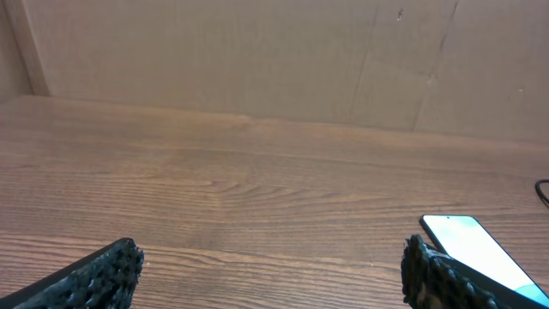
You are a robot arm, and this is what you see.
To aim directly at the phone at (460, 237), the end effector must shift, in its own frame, down.
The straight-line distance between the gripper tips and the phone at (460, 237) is 33.7 cm.
